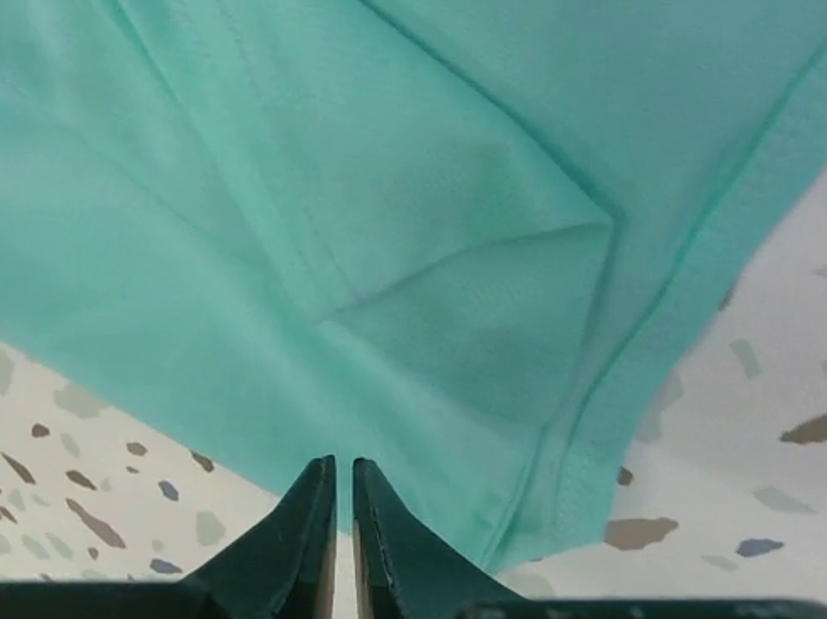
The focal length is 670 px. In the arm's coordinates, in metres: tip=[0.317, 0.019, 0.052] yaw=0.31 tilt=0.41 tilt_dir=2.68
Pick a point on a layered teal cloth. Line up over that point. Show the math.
Layered teal cloth: pixel (420, 224)
Going straight down, the gripper lands at: (390, 375)
Offset right in the picture ≈ 0.007 m
Offset up in the picture ≈ 0.045 m
Picture right, in the arm's axes = (cos(yaw), sin(yaw)) = (cos(0.31), sin(0.31)) = (0.952, 0.305)
Picture up, in the arm's axes = (-sin(yaw), cos(yaw)) = (-0.305, 0.952)
Move = offset right × picture right + offset up × picture up = 0.007 × (0.952, 0.305) + 0.045 × (-0.305, 0.952) = (-0.007, 0.045) m
Target = tip + move = (0.317, 0.019) + (-0.007, 0.045) = (0.310, 0.064) m
Length of the move = √((-0.007)² + 0.045²) = 0.046 m
Lined up to begin with (within 0.02 m)? 0.046 ≥ 0.02, so no
